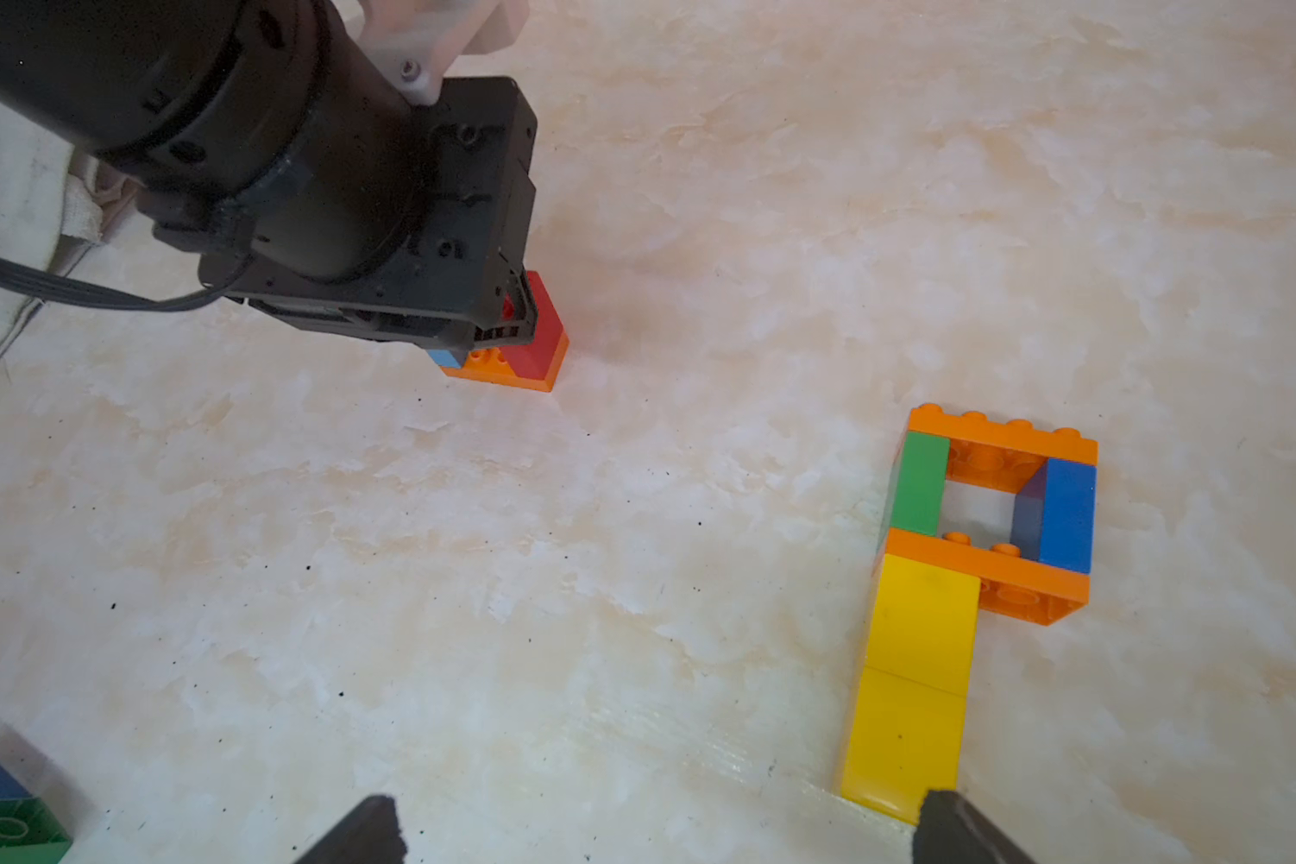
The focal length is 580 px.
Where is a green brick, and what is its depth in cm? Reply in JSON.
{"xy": [921, 462], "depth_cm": 22.0}
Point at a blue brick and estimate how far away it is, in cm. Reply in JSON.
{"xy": [1054, 512], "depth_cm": 20.3}
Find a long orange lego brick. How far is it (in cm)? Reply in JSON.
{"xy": [997, 455], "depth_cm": 22.2}
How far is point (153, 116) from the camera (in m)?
0.10
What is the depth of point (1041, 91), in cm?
32.3
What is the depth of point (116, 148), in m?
0.11
